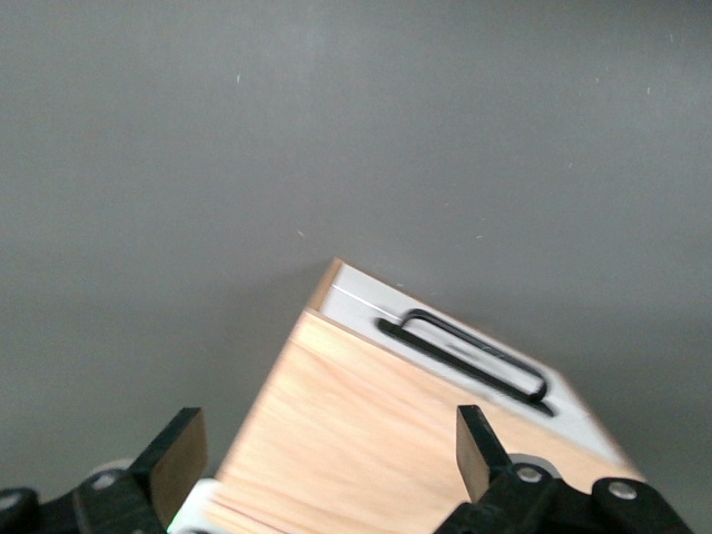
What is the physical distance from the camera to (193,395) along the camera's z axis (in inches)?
25.88

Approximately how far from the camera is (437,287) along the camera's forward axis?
578 millimetres

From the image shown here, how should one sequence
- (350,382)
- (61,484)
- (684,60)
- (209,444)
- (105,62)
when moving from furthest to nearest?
(61,484) > (209,444) > (105,62) > (684,60) > (350,382)

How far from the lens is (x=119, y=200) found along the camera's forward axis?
22.83 inches

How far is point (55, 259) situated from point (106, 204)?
0.399 ft

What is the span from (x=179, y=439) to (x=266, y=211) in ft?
1.51

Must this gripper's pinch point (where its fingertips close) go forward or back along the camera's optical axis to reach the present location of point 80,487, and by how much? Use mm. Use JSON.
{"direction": "back", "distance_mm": 59}

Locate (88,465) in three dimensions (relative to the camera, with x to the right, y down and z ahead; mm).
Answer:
(-452, 324, 713)

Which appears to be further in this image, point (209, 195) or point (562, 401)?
point (209, 195)

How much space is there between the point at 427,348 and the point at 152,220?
1.348ft

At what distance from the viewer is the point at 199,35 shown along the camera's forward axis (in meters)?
0.51

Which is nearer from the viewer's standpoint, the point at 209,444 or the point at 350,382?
the point at 350,382

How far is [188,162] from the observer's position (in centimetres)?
55.8

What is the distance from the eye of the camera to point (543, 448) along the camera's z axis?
1.260 ft

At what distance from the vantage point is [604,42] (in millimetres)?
482

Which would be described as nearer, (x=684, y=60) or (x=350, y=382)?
(x=350, y=382)

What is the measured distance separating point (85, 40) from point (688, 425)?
94.8 cm

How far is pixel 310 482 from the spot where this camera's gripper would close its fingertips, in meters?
0.29

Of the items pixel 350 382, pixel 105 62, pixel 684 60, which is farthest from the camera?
pixel 105 62

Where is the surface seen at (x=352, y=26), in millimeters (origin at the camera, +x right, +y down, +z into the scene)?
(-9, -286, 498)

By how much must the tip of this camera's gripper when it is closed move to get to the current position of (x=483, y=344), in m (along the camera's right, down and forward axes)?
(0.131, 0.008, 0.254)

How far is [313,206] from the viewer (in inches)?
22.09

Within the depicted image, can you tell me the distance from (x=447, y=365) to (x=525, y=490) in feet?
1.05

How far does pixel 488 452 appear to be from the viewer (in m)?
0.12

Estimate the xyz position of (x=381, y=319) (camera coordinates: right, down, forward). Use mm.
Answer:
(21, 48, 429)

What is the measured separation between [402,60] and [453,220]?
0.661 feet

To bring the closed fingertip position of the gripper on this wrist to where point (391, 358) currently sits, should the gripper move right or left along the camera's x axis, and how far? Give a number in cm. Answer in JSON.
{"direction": "right", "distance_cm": 3.8}
